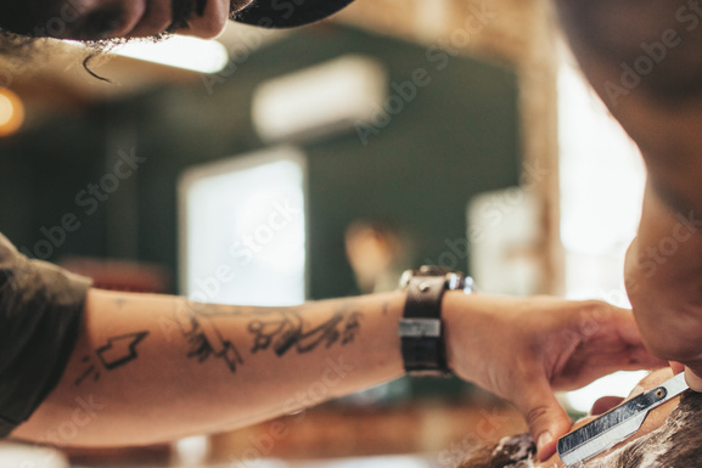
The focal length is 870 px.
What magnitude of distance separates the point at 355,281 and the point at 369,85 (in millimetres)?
1306

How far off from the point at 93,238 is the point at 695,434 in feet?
25.0

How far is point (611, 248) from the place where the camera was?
242 inches

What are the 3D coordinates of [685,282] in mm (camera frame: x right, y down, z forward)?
(223, 33, 582)

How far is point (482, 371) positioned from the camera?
115cm

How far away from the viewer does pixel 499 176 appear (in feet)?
19.3

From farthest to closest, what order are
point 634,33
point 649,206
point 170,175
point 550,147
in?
1. point 170,175
2. point 550,147
3. point 649,206
4. point 634,33

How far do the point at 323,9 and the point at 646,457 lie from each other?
26.5 inches

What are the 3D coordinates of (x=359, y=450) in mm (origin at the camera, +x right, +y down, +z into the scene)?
(49, 1245, 4969)

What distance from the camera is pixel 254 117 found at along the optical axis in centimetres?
664

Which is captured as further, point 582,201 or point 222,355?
point 582,201

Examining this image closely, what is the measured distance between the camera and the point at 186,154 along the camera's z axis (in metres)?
7.30

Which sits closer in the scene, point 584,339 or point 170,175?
point 584,339

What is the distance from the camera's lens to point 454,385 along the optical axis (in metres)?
5.50

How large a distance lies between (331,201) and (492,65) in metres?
1.45

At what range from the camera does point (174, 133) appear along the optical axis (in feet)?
24.5

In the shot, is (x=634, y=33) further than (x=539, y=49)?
No

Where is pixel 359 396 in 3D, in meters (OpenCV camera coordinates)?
(0.05, 0.96, 5.10)

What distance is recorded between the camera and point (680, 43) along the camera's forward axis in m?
0.45

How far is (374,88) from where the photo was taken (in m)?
5.83

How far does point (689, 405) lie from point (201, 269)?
6.55 m

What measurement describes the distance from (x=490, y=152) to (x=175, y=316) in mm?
4857

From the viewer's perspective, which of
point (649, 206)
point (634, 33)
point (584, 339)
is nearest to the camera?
point (634, 33)
